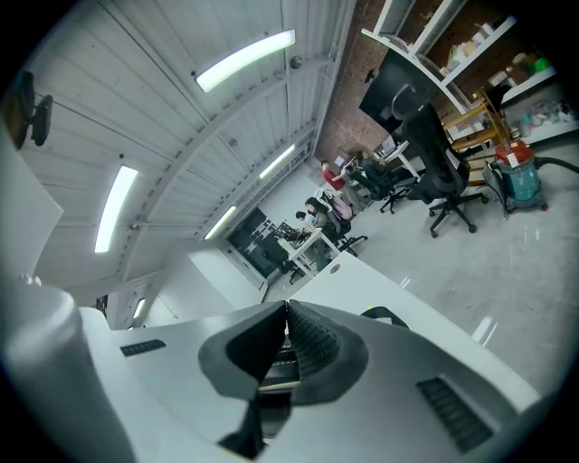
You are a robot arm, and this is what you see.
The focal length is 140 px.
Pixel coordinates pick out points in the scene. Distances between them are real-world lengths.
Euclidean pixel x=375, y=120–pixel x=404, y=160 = 0.82 metres.
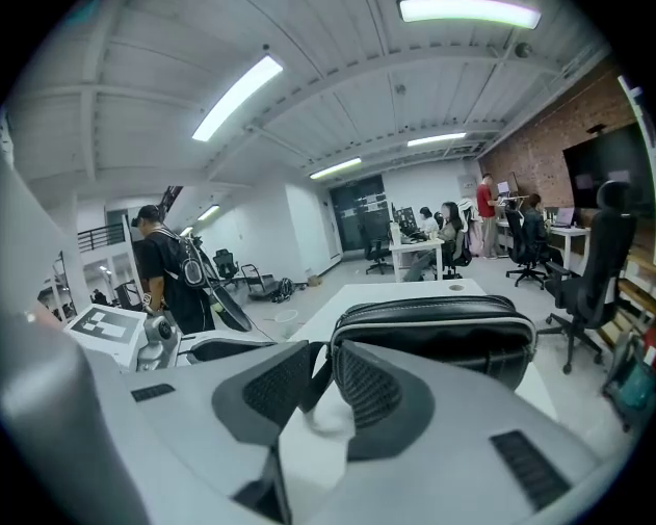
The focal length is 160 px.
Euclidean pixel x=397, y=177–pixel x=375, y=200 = 0.93 metres.
